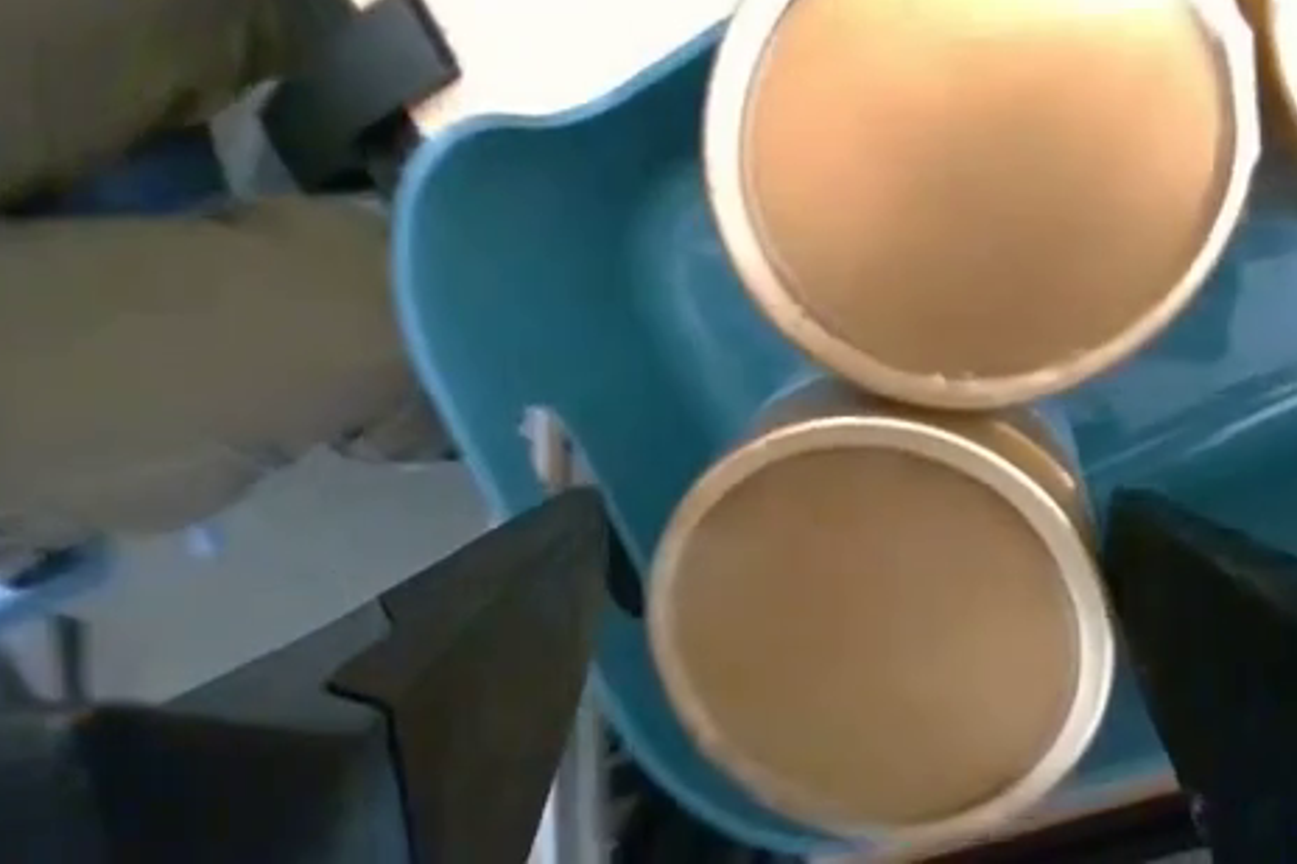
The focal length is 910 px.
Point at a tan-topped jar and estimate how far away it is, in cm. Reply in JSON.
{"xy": [979, 118], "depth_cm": 9.5}
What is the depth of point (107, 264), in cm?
58.9
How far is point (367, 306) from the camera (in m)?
0.59
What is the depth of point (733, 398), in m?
0.23
